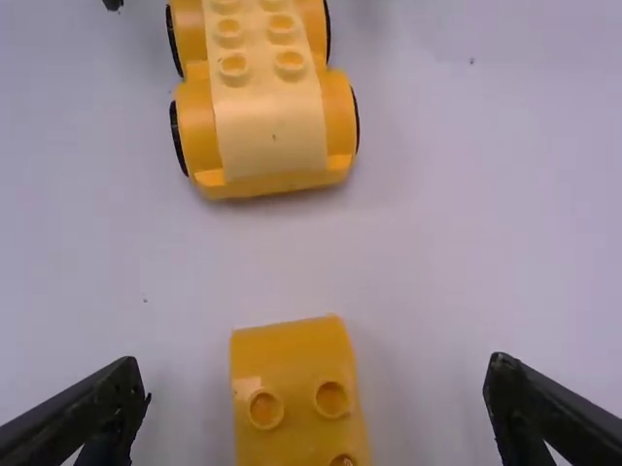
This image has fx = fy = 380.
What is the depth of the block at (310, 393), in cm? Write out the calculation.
Physical size ~ 3.0 cm
Opposite edges: (232, 399), (357, 390)
Size in the image = sqrt((357 - 232)**2 + (399 - 390)**2) = 125 px
Distance from the camera = focal length * physical size / size in the image = 380 * 3.0 / 125 = 9.1 cm
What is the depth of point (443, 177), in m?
0.150
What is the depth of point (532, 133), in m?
0.162
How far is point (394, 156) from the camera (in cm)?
15.2
